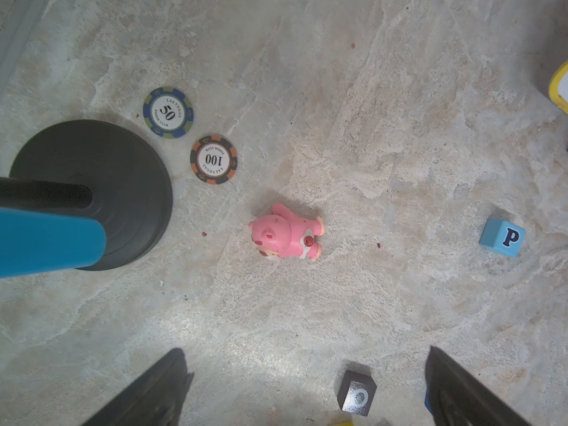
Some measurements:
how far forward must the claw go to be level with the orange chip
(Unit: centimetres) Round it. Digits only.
15
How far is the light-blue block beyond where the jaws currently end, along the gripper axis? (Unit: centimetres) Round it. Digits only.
15
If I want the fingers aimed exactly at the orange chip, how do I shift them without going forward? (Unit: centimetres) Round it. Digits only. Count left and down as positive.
8, -3
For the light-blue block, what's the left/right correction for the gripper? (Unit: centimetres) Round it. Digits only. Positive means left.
-19
